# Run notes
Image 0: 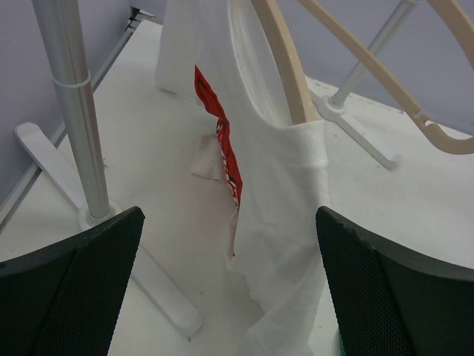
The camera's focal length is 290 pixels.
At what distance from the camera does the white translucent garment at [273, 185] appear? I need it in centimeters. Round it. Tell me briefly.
It's about 19 cm away.

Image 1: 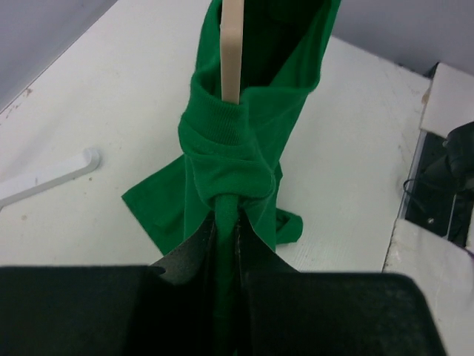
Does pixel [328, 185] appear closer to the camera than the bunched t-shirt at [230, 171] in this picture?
no

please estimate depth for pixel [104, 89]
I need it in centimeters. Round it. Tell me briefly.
Roughly 54 cm.

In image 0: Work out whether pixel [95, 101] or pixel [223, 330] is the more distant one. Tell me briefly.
Pixel [95, 101] lies farther out.

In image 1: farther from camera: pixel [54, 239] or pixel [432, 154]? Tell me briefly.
Pixel [432, 154] is farther.

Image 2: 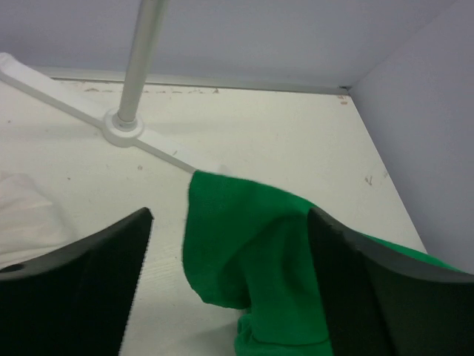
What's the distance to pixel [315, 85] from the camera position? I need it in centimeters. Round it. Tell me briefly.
About 77 cm.

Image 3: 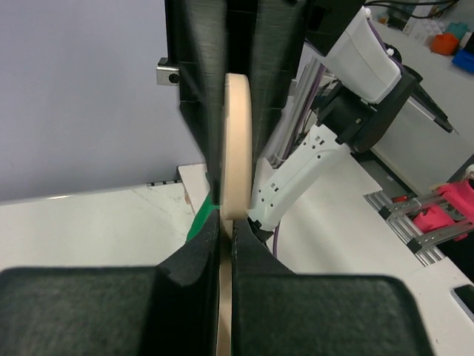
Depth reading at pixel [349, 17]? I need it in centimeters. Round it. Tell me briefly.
I'd estimate 23 cm.

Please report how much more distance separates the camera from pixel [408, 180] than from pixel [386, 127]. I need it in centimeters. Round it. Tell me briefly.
Roughly 196 cm.

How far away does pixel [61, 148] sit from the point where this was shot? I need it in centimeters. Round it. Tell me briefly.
Maybe 59 cm.

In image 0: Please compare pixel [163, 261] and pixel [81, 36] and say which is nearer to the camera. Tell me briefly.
It's pixel [81, 36].

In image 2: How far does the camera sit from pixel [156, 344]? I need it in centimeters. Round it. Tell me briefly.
36 cm.

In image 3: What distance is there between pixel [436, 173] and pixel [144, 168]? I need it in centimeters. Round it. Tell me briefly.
About 227 cm.

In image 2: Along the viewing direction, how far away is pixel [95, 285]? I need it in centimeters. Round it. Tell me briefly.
It's roughly 9 cm from the lens.

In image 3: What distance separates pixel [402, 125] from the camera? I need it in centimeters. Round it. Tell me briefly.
It's 237 cm away.

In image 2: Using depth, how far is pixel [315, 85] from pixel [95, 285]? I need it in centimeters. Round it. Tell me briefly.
It comes to 78 cm.

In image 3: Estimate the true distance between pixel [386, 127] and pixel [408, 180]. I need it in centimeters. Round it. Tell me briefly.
~229 cm

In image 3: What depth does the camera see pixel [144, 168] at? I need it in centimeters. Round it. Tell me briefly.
Pixel [144, 168] sits about 72 cm away.

